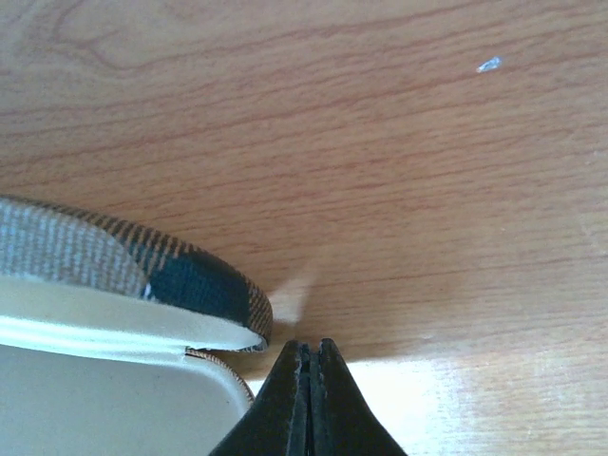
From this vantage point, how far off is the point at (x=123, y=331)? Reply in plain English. The point at (x=123, y=331) sits about 9.1 centimeters away.
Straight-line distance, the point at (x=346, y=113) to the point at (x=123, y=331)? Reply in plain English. approx 7.5 centimeters
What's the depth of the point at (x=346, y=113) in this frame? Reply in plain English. 8.4 centimeters.
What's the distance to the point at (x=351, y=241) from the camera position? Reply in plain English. It's about 9.1 centimeters away.
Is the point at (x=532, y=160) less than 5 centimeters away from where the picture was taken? nope
